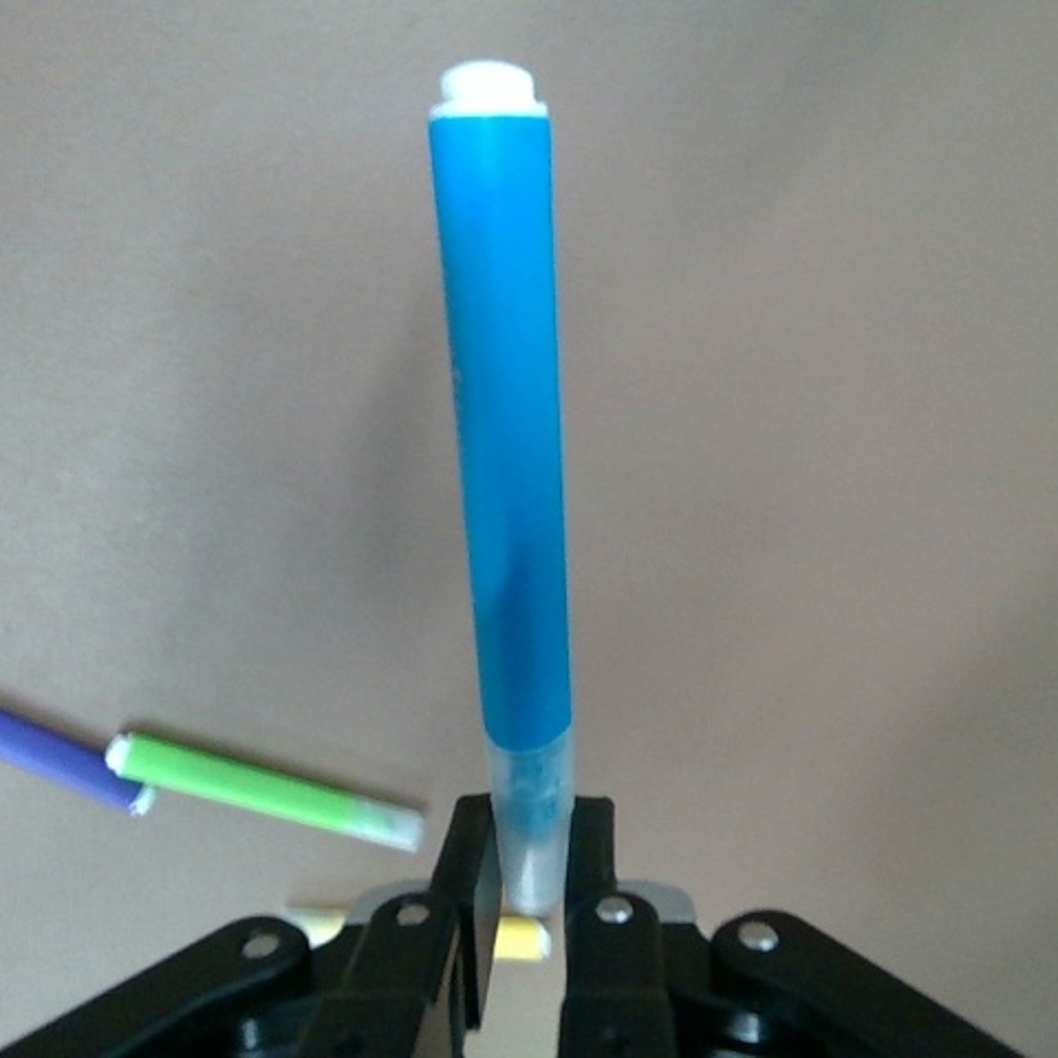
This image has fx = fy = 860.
Input: Measure the width of the blue marker from the image. (Unit: cm) Leave out the unit.
Output: 1.3
Input: how far away is the blue marker from the camera in this shot
(Unit: cm) Leave out the unit.
Output: 10.6
